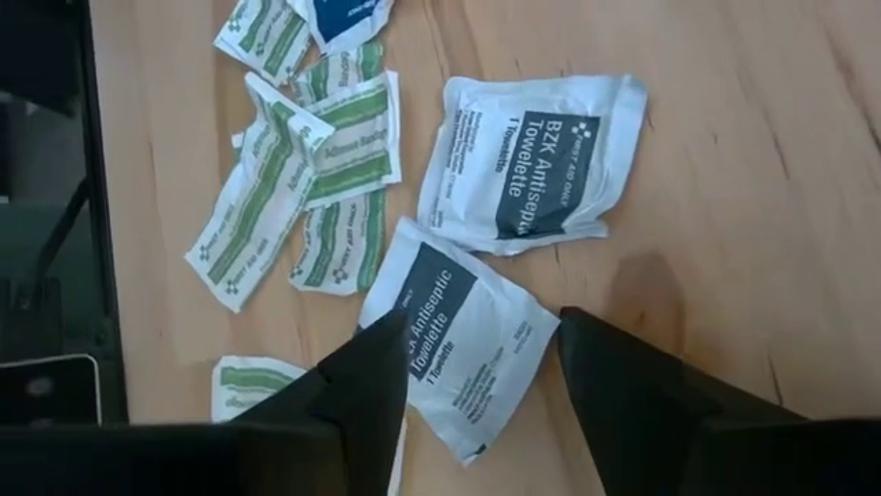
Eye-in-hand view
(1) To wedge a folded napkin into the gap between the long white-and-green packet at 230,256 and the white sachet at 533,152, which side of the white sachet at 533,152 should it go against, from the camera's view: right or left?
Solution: left
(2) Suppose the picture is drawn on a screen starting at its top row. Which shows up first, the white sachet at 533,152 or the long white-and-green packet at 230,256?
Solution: the white sachet
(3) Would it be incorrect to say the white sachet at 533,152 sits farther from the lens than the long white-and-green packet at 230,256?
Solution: yes
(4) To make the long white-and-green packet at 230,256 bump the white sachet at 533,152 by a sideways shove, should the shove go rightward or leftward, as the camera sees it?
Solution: rightward
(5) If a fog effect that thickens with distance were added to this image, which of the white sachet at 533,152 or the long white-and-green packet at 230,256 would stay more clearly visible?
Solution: the white sachet
